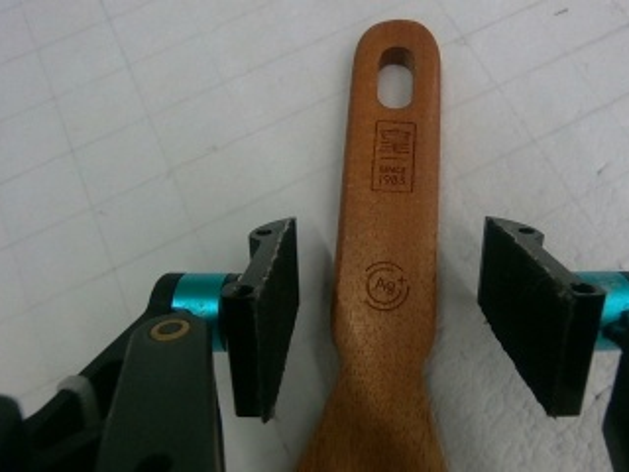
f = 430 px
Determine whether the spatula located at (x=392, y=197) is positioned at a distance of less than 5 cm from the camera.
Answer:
no
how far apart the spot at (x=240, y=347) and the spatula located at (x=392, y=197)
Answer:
around 5.5 cm
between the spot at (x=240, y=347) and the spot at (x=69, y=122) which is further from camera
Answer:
the spot at (x=69, y=122)
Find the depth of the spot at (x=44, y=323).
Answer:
around 11.6 cm
